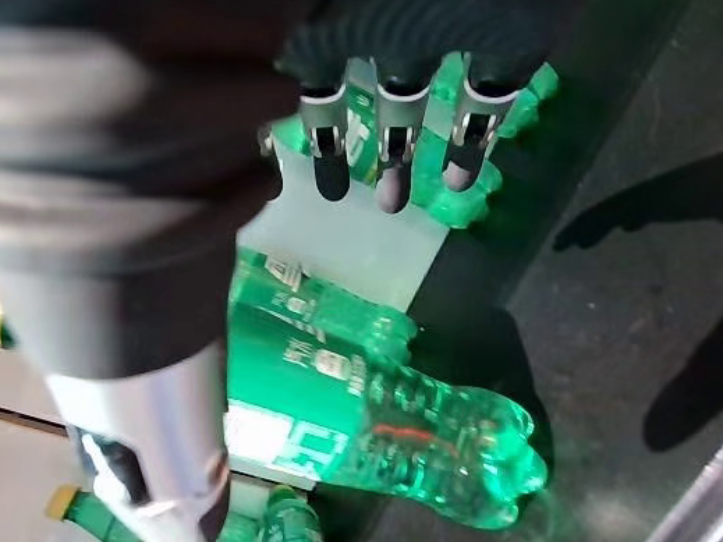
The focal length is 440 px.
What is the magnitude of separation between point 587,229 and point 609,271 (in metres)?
0.032

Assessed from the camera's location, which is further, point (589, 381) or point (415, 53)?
point (589, 381)

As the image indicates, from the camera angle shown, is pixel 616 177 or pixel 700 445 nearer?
pixel 700 445

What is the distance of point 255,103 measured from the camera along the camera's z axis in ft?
0.173

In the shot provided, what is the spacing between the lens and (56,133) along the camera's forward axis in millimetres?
41

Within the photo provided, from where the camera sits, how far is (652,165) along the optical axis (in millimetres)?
222

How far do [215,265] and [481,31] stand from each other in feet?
0.190

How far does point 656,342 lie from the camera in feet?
0.609

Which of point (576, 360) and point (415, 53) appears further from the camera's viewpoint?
point (576, 360)

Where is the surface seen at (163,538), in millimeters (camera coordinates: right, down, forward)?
(-37, 50, 77)

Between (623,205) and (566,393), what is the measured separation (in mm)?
96

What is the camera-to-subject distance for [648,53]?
9.92 inches

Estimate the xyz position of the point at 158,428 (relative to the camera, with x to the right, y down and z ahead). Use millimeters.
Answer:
(-31, 24, 64)

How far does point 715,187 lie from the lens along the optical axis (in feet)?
0.629

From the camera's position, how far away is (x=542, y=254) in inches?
10.40

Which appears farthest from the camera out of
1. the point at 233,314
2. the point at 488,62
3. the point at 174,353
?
the point at 233,314

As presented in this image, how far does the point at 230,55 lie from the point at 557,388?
21.6 centimetres

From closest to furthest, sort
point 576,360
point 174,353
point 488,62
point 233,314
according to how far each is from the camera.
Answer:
point 174,353 → point 488,62 → point 233,314 → point 576,360

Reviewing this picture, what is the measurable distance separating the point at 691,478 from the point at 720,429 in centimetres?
1.9

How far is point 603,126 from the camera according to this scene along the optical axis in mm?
262

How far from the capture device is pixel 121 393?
2.34 inches

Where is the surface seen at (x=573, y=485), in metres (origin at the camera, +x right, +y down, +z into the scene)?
(0.090, 0.092, 0.191)

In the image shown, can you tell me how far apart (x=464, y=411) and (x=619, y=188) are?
13.7cm
